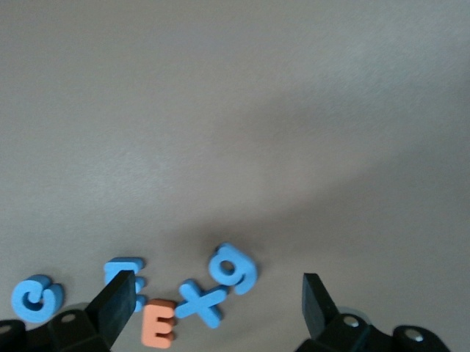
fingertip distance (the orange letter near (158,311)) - 0.061 metres
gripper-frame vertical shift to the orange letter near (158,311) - down: 0.032 metres
